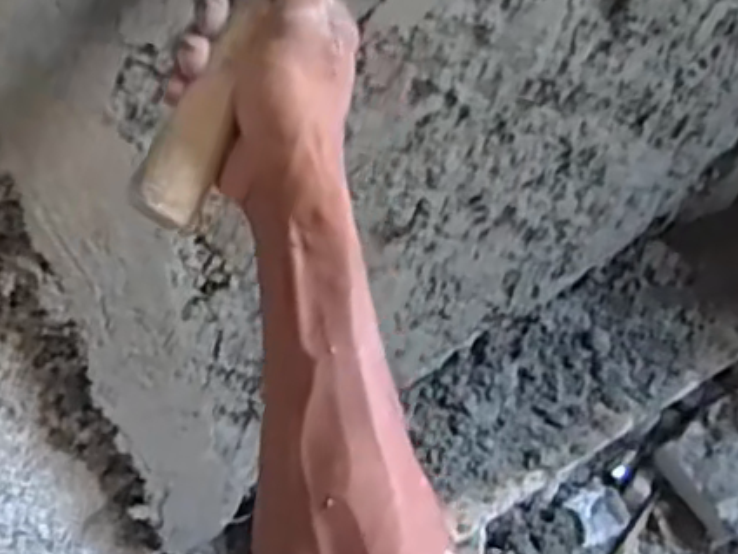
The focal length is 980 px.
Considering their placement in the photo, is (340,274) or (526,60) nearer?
(340,274)

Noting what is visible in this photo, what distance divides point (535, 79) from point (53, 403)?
500mm

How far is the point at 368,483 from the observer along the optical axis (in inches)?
16.17

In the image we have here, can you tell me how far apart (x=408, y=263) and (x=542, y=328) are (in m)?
0.537

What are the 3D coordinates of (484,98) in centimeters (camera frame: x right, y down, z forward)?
(9.4, -14.6, 82.7)

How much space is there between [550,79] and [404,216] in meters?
0.177

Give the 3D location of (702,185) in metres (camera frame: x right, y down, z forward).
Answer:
(0.478, -0.130, 1.456)

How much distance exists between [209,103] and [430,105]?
36.5cm

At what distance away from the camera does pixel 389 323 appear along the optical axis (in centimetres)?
114.5

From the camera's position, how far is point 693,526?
61.04 inches

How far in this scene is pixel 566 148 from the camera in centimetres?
103.9

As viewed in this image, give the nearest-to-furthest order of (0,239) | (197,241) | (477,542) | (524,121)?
(0,239) → (197,241) → (524,121) → (477,542)

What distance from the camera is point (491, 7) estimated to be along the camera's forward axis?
71.1 cm

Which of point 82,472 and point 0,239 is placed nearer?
point 0,239

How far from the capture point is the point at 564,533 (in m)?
1.532

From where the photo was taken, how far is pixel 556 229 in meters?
1.238

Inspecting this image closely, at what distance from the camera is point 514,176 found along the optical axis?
1.012 m

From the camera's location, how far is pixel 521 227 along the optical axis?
3.784 feet

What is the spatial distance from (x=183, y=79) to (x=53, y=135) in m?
0.130

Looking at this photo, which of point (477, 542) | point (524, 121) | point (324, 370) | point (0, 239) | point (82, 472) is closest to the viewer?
point (324, 370)

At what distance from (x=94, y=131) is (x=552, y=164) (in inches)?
23.89

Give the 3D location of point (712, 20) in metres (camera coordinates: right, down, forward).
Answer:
(0.336, -0.251, 1.003)

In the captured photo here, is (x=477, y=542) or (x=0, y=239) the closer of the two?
(x=0, y=239)
